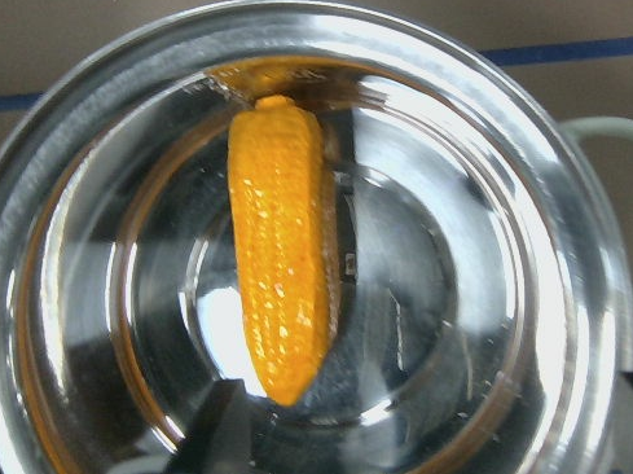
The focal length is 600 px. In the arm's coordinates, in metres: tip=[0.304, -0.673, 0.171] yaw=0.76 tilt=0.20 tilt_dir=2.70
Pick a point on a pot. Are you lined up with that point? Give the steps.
Pot: at (487, 333)
Where the gripper would land: (428, 315)
Offset right in the picture ≈ 0.027 m
Offset up in the picture ≈ -0.006 m
Picture right, in the arm's axes = (cos(yaw), sin(yaw)) = (cos(0.76), sin(0.76)) = (0.725, 0.689)
Picture up, in the arm's axes = (-sin(yaw), cos(yaw)) = (-0.689, 0.725)
Move = offset right · picture right + offset up · picture up = 0.027 · (0.725, 0.689) + (-0.006) · (-0.689, 0.725) = (0.024, 0.014) m
Goal = tip + move = (0.304, -0.673) + (0.024, 0.014) = (0.328, -0.659) m
Distance to move = √(0.024² + 0.014²) = 0.028 m
Lined up (within 0.02 m)? 0.028 ≥ 0.02, so no
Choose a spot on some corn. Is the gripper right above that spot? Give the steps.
Corn: at (273, 153)
Where the gripper would land: (428, 315)
Offset right in the picture ≈ -0.063 m
Offset up in the picture ≈ 0.075 m
Picture right, in the arm's axes = (cos(yaw), sin(yaw)) = (cos(0.76), sin(0.76)) = (0.725, 0.689)
Picture up, in the arm's axes = (-sin(yaw), cos(yaw)) = (-0.689, 0.725)
Move = offset right · picture right + offset up · picture up = -0.063 · (0.725, 0.689) + 0.075 · (-0.689, 0.725) = (-0.097, 0.011) m
Goal = tip + move = (0.304, -0.673) + (-0.097, 0.011) = (0.207, -0.662) m
Distance to move = √((-0.097)² + 0.011²) = 0.098 m
Lined up (within 0.02 m)? 0.098 ≥ 0.02, so no
